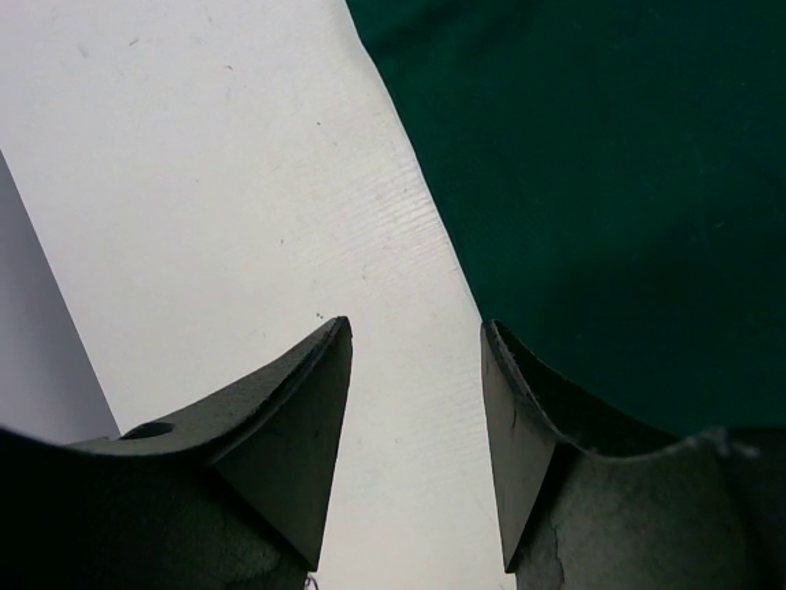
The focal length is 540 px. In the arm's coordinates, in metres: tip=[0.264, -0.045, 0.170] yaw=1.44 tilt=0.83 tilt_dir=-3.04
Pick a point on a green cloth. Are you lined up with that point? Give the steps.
Green cloth: at (636, 111)
Going straight down, the gripper lands at: (499, 275)
Gap right in the image ~ 0.069 m
Gap up in the image ~ 0.085 m
Image right, in the arm's axes = (cos(yaw), sin(yaw)) = (cos(1.44), sin(1.44)) = (0.130, 0.991)
Image up, in the arm's axes = (-sin(yaw), cos(yaw)) = (-0.991, 0.130)
Move = gap right * image right + gap up * image up = 0.069 * (0.130, 0.991) + 0.085 * (-0.991, 0.130) = (-0.075, 0.079) m
New position = tip + move = (0.264, -0.045) + (-0.075, 0.079) = (0.189, 0.034) m
Distance to move = sqrt((-0.075)**2 + 0.079**2) = 0.109 m
Lined up (within 0.02 m)? 0.109 >= 0.02, so no
